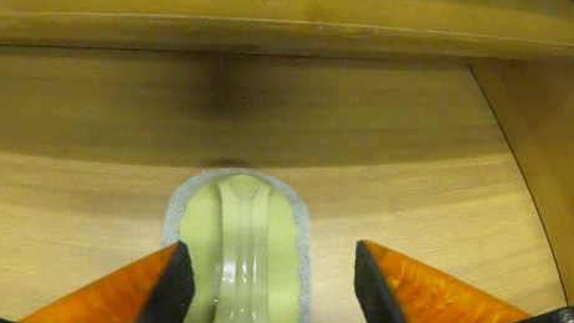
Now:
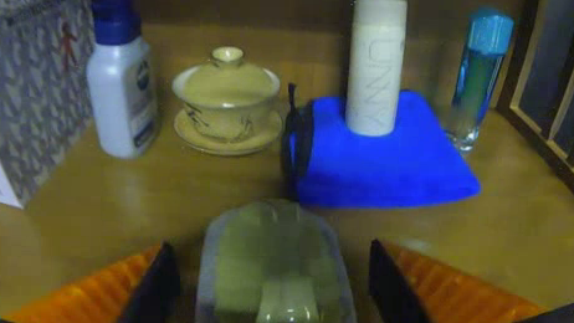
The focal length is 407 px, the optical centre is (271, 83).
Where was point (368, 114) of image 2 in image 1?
out of view
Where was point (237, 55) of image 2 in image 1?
out of view
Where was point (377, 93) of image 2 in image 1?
out of view
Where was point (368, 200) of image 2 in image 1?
out of view
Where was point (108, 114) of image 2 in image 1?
out of view
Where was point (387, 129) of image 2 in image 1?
out of view
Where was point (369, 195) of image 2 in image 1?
out of view
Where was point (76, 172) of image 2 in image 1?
out of view
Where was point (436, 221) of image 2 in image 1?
out of view
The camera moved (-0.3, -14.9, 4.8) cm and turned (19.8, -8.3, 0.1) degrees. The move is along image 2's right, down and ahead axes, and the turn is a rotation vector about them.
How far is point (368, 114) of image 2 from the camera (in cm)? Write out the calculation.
Same point in image 1: out of view, so can't triangulate
Depth: about 31.9 cm
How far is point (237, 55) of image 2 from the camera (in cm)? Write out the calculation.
Same point in image 1: out of view, so can't triangulate
Depth: about 30.9 cm
